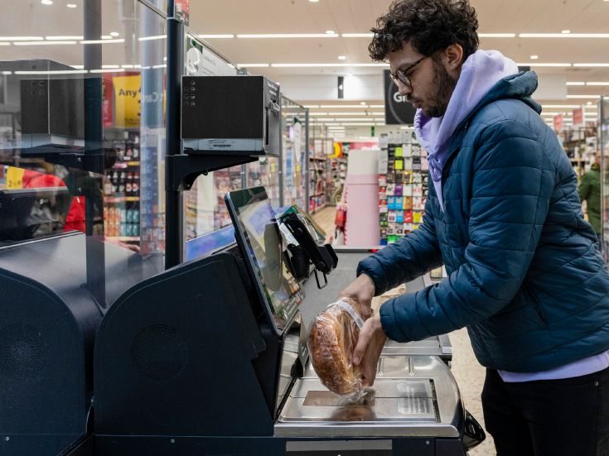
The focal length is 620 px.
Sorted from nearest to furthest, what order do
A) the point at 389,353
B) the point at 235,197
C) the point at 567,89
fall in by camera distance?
the point at 235,197
the point at 389,353
the point at 567,89

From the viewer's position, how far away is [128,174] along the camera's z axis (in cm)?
248

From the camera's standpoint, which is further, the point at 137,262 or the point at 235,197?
the point at 137,262

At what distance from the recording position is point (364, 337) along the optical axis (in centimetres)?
128

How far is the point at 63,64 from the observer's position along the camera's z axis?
1.86m

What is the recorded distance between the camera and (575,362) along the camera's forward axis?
129cm

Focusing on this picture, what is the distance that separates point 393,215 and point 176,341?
6769 mm

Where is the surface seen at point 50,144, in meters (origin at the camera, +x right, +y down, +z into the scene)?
(-0.68, -0.22, 1.69)

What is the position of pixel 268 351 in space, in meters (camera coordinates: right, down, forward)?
(-0.07, 0.26, 1.28)

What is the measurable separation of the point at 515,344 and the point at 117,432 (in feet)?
2.81

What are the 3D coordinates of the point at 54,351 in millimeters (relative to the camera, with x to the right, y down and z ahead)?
(-517, 256, 1300)

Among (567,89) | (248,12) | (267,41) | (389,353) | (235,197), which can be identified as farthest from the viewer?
(567,89)

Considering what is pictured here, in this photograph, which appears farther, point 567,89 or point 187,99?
point 567,89

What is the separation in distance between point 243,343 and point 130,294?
256 mm

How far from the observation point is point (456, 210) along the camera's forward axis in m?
1.28

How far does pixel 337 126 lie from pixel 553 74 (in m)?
16.8

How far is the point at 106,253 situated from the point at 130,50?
2.69ft

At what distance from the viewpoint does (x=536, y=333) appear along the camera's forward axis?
126cm

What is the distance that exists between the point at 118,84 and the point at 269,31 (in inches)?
371

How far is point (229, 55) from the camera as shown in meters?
13.4

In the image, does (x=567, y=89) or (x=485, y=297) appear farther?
(x=567, y=89)

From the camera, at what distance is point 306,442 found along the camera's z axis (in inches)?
49.1

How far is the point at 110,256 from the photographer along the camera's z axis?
1.80 meters
